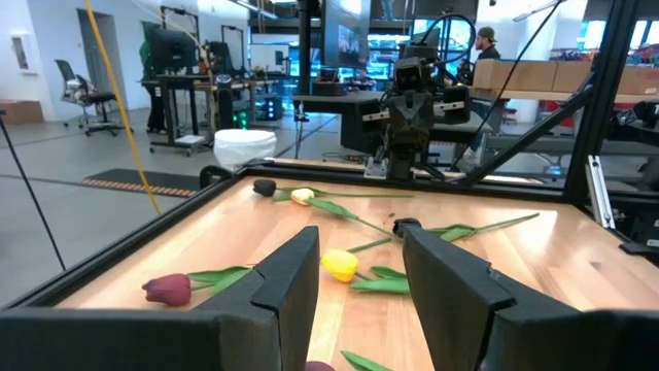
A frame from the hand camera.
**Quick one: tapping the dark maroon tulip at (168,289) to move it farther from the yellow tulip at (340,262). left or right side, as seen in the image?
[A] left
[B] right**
[B]

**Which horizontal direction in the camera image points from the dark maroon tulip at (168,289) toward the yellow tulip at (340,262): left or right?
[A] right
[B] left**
[A]

